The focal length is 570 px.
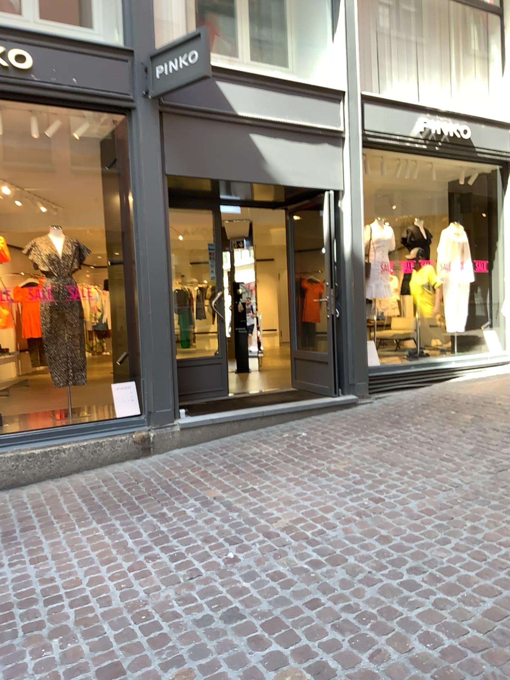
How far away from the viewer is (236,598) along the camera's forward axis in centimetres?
256

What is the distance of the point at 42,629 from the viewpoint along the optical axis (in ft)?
8.18

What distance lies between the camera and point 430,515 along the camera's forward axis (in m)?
3.20

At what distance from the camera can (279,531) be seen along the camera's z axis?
10.5 ft

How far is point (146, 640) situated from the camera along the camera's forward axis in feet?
7.60

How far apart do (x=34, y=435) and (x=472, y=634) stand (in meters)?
3.84

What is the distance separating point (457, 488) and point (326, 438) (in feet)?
5.12

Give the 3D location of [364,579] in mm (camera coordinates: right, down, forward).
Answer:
(493, 1102, 2604)

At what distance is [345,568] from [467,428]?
246 centimetres

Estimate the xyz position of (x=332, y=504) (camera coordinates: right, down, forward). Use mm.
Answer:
(467, 1025, 3502)

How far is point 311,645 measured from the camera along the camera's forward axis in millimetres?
2170

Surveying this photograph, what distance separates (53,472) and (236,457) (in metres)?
1.47

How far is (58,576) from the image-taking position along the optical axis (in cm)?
294

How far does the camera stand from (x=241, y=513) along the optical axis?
353 centimetres

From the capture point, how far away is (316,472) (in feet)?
13.5

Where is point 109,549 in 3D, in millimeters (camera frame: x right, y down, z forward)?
(-823, 1185, 3186)
